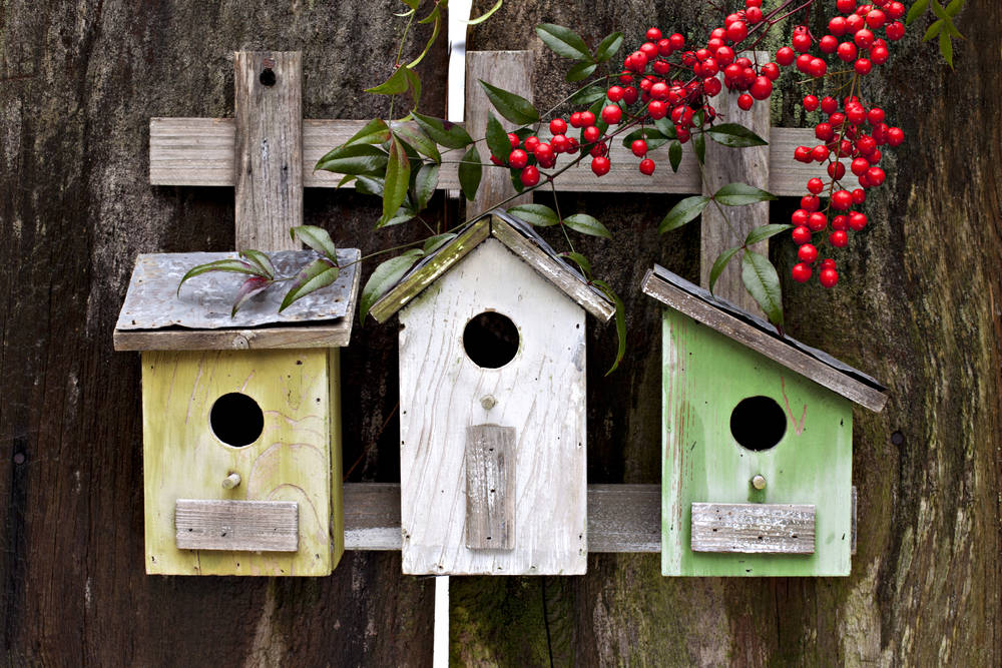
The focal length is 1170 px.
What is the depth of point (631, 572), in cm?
75.3
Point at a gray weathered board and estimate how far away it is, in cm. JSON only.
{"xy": [490, 487], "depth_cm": 64.0}
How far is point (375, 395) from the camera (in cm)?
73.9
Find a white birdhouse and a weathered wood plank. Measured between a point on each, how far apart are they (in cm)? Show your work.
White birdhouse: at (492, 406), depth ≈ 63.8 cm
Weathered wood plank: at (219, 143), depth ≈ 70.9 cm
Gap across the image ≈ 22.6 cm
Depth gap = 70.9 − 63.8 = 7.1 cm
Distance = √(gap across the image² + depth gap²) = √(22.6² + 7.1²) = 23.7 cm
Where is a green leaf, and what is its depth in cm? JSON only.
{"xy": [618, 321], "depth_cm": 64.5}
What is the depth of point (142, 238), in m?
0.743
